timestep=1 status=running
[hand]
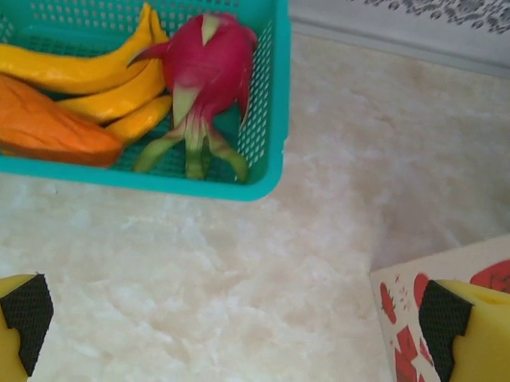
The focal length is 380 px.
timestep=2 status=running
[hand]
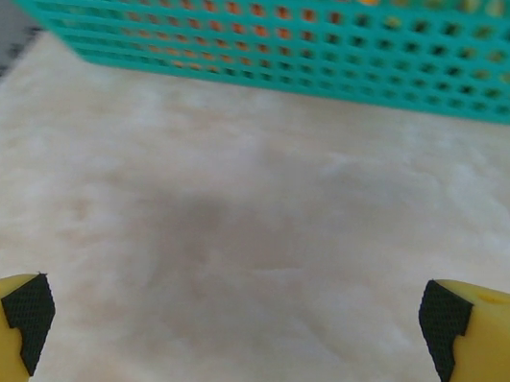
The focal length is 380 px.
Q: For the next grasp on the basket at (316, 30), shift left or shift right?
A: That's right.
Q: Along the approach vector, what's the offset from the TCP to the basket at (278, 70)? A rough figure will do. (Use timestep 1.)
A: 29cm or so.
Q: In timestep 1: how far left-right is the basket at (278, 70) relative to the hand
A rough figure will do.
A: Should be 4cm right.
